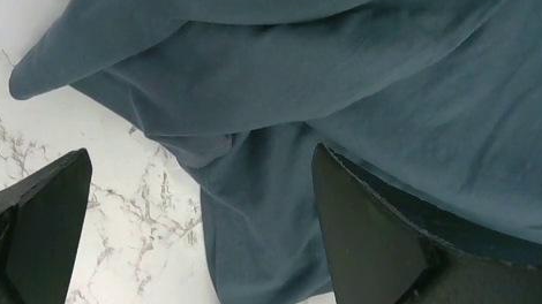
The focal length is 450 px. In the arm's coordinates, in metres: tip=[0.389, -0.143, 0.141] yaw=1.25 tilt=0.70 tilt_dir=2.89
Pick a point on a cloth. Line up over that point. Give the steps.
Cloth: at (400, 46)
Spot straight below the gripper: (209, 113)
Offset right in the image ≈ 0.097 m
Offset up in the image ≈ 0.032 m
Image right, in the arm's axes = (cos(yaw), sin(yaw)) = (cos(1.25), sin(1.25)) = (0.315, 0.949)
Image up, in the arm's axes = (-sin(yaw), cos(yaw)) = (-0.949, 0.315)
Move = offset right × image right + offset up × image up = 0.097 × (0.315, 0.949) + 0.032 × (-0.949, 0.315) = (0.000, 0.102) m
Target = tip + move = (0.389, -0.143) + (0.000, 0.102) = (0.389, -0.041) m
Distance to move = √(0.000² + 0.102²) = 0.102 m
Already lined up (within 0.02 m)? 0.102 ≥ 0.02, so no
